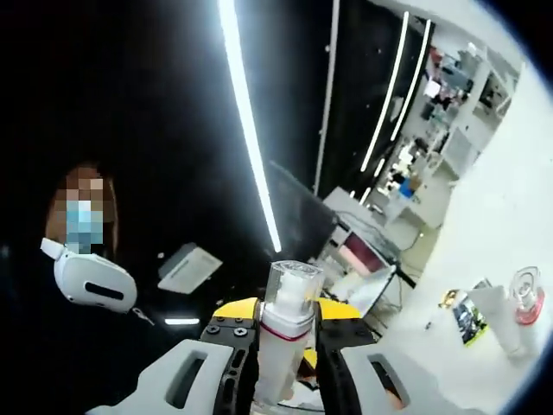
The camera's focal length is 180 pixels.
How far away from the viewer does the surface at [351, 129] sit? (Unit: m)
3.75m
Is distance camera to the surface at [206, 274] smaller than 1.8m? Write 1 for yes and 0 for no.
0
Quick one: depth of the white bottle at [283, 346]? (Unit: m)
0.09m
How long would a straight line from the white bottle at [283, 346] to the surface at [368, 99] be? (Unit: m)
4.67m
Between the surface at [333, 73] and the surface at [351, 129], what's the distance? (Unit: m)
1.75m
Of the surface at [368, 99] and the surface at [238, 183], which has the smaller depth?
the surface at [238, 183]
